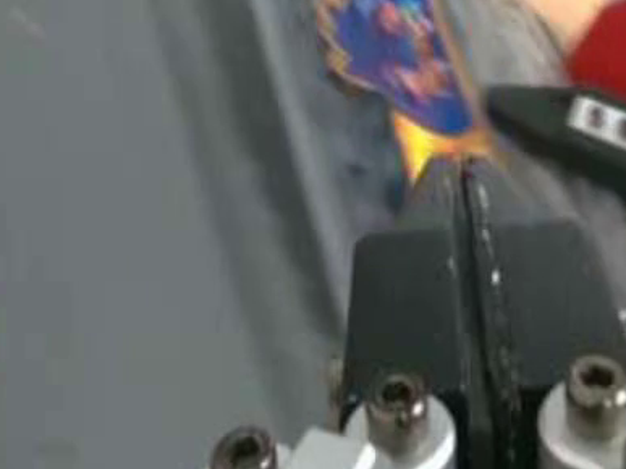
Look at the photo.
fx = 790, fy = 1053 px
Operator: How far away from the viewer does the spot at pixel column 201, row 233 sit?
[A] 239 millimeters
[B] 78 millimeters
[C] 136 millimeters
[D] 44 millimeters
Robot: A
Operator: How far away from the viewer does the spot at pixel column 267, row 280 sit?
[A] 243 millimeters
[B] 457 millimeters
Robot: A
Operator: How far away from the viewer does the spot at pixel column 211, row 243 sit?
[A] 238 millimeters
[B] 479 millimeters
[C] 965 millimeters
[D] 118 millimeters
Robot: A
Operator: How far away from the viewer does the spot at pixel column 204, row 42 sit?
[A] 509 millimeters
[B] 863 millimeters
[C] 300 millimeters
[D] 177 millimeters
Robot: C
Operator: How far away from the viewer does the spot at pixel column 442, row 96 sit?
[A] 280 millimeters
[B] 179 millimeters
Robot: A
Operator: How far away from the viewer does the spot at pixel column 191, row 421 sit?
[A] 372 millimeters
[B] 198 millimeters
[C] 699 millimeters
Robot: B
